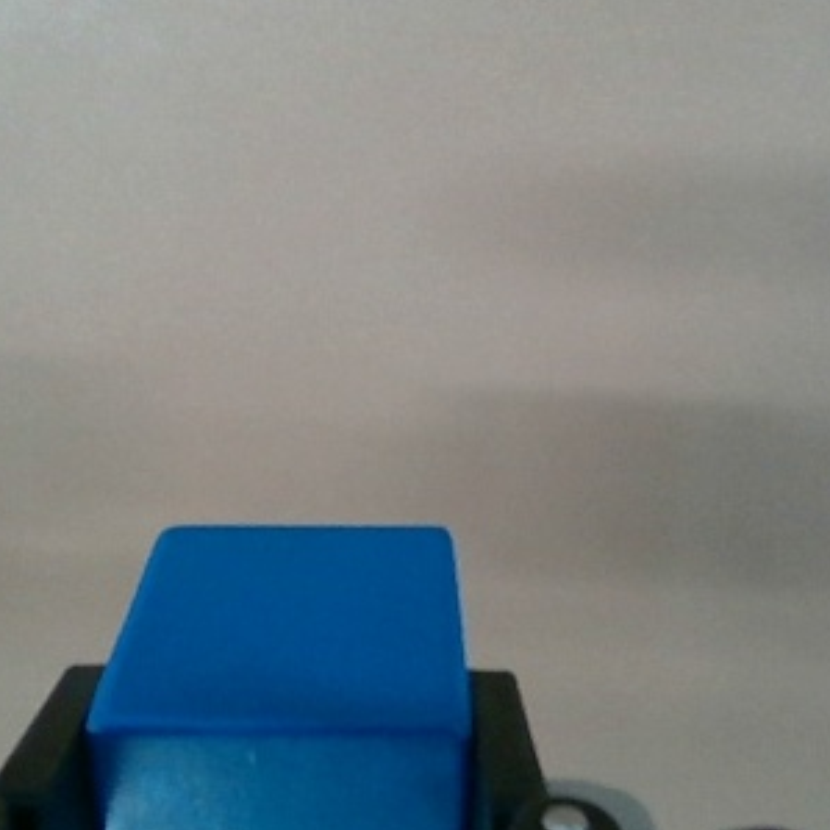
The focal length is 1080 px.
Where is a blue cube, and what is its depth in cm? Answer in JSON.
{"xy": [281, 737], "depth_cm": 13.2}
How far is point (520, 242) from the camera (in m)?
0.341
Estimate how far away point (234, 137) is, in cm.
34.1
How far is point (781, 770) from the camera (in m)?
0.385
